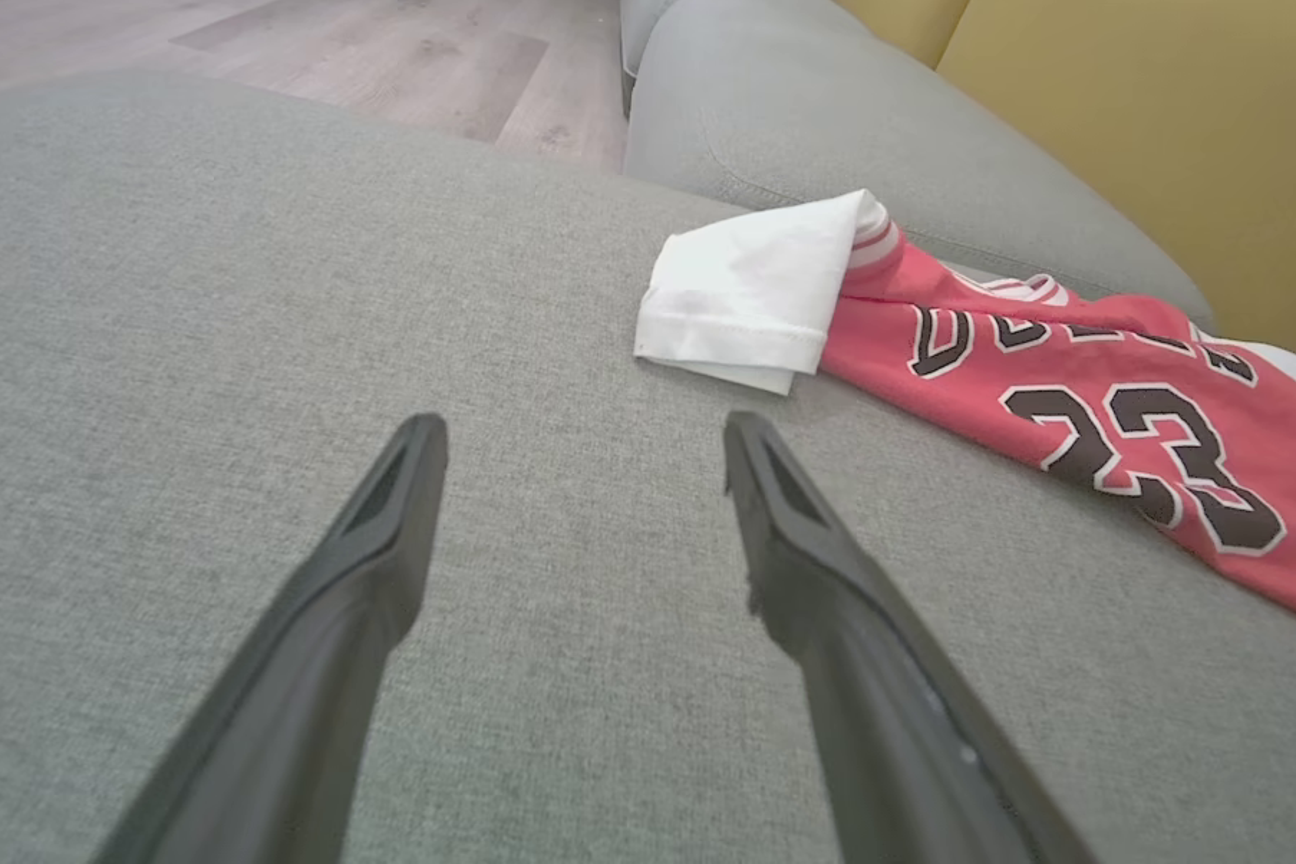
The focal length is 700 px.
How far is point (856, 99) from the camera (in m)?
0.810
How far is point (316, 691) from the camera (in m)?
0.064
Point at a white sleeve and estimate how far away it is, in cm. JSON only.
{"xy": [747, 289], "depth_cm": 25.3}
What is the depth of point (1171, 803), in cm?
17.1
